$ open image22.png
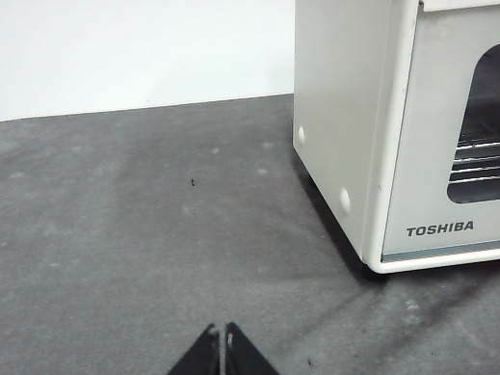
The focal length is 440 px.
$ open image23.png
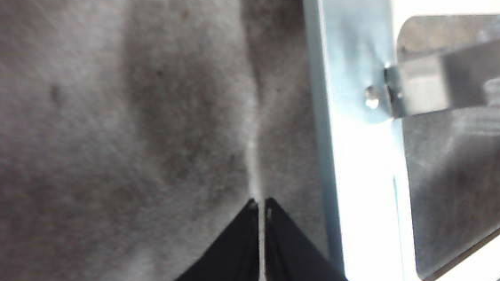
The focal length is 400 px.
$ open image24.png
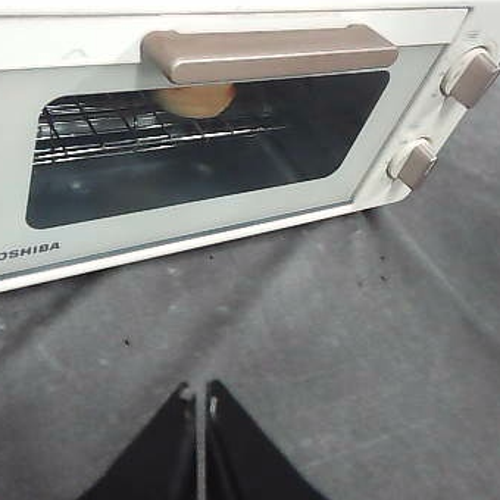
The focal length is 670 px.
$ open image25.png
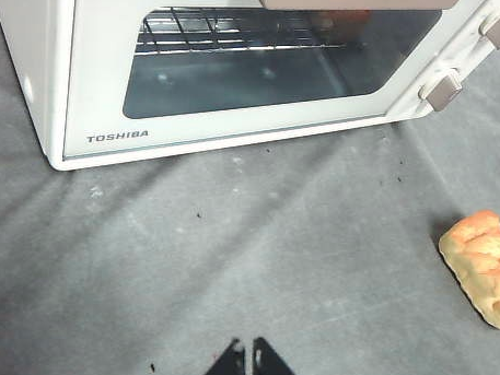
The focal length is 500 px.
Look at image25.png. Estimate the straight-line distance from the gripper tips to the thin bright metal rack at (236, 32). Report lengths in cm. 39.3
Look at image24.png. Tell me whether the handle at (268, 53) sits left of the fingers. no
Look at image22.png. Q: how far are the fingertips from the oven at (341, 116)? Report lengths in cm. 20.0
